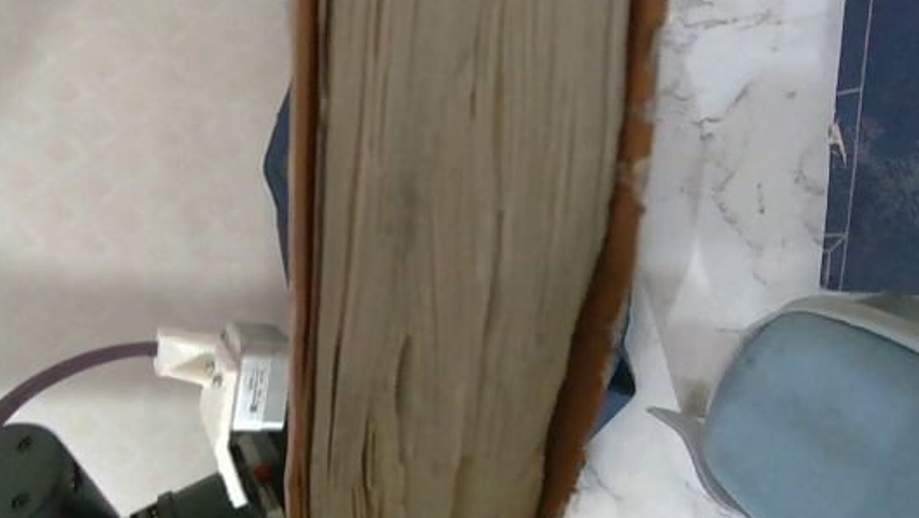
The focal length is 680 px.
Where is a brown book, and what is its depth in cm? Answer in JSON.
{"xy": [480, 25], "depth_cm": 4.6}
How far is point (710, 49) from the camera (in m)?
0.296
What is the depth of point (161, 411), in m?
0.789
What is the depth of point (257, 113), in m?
0.825
